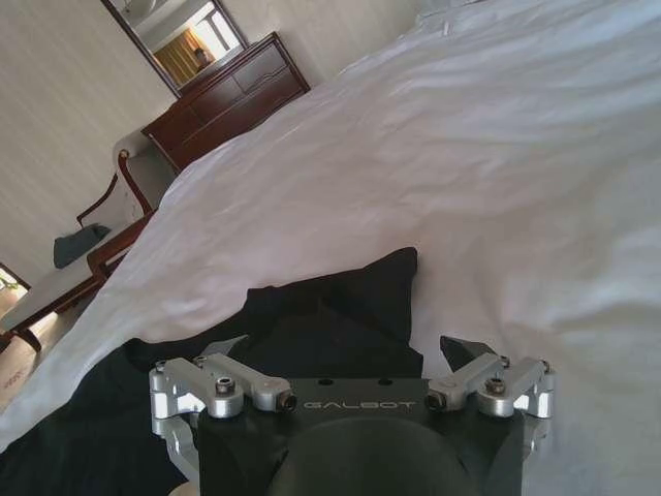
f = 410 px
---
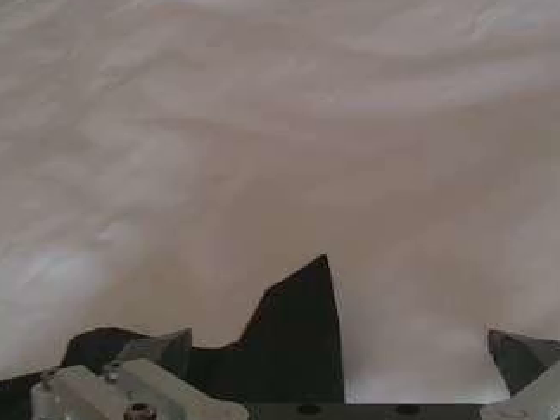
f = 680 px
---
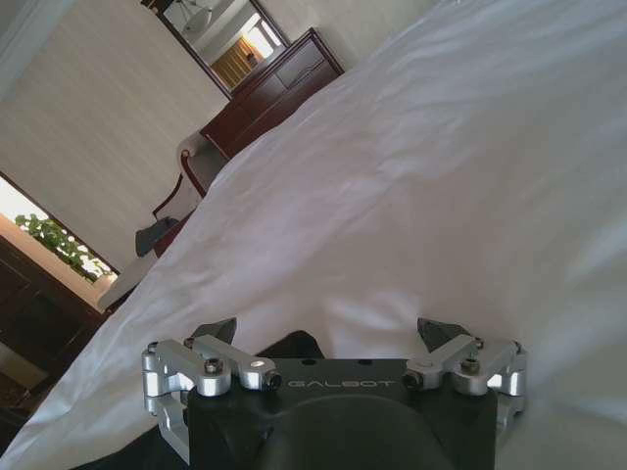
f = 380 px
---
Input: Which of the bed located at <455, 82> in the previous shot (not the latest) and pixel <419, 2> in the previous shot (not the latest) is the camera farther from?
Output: Pixel <419, 2> in the previous shot (not the latest).
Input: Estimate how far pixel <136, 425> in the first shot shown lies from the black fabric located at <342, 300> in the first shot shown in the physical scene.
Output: 21.0 cm.
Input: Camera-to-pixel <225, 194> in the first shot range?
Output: 83.1 cm.
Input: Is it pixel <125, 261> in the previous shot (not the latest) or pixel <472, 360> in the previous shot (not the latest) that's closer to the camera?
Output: Pixel <472, 360> in the previous shot (not the latest).
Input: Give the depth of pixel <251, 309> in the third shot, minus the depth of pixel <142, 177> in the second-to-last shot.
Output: -7.6 cm.
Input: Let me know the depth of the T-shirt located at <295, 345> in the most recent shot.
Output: 22.4 cm.
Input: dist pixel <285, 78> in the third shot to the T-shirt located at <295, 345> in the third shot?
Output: 286.7 cm.
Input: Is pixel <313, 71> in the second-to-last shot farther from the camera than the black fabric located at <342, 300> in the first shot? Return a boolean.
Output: True
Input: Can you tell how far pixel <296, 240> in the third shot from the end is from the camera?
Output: 46.9 cm.
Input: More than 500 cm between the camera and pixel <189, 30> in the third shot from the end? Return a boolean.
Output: False
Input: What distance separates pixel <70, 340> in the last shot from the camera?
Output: 430.4 cm.
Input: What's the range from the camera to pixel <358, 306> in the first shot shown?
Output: 32.7 cm.
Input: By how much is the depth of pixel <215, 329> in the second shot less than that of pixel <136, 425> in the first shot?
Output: 4.7 cm.
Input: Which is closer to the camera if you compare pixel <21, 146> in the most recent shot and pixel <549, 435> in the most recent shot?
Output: Pixel <549, 435> in the most recent shot.
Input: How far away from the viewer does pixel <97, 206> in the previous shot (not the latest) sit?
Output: 42.8 cm.
